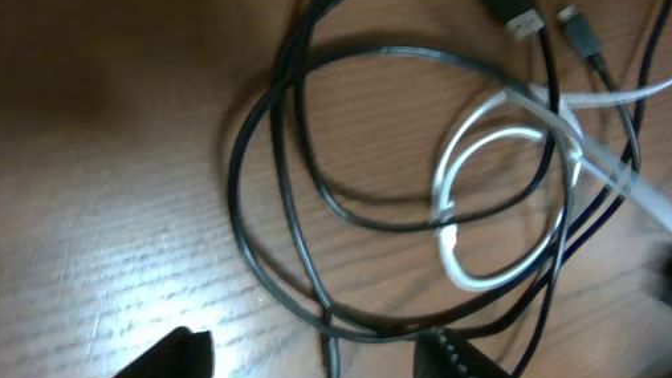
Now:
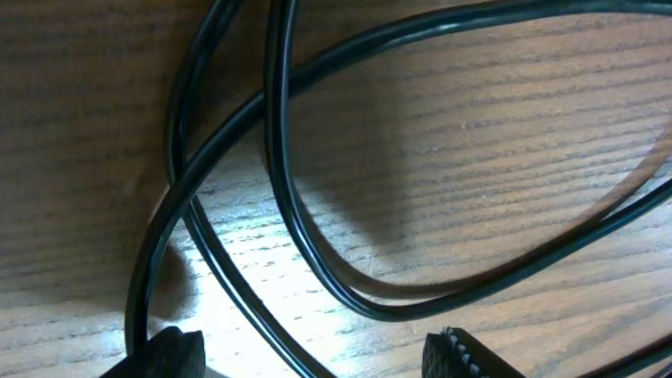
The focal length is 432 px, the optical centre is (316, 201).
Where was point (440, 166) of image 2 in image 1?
[246, 183]
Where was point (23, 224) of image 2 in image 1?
out of view
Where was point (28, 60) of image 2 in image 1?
out of view
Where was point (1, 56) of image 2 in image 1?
out of view
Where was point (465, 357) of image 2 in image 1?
on the gripper
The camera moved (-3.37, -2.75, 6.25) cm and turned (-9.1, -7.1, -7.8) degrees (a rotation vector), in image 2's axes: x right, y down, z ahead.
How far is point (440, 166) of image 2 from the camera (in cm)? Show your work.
Match in image 1: (246, 183)
Lens distortion: small
Without the rotation = (246, 183) rotated by (9.1, 7.1, 7.8) degrees = (307, 108)
Shift in x = 307 − 440 = -133 px
Pixels from centre = 307 − 316 = -9 px
Depth = (focal length × move right − pixels from centre × move ahead) / shift = (432 × (-3.37) − (-9) × 6.25) / (-133) = (-1455.84 − (-56.25)) / (-133) = -1399.59 / (-133) = 10.5 cm
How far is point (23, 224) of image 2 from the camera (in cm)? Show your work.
Match in image 1: out of view, so can't triangulate
Depth ≈ 8.5 cm
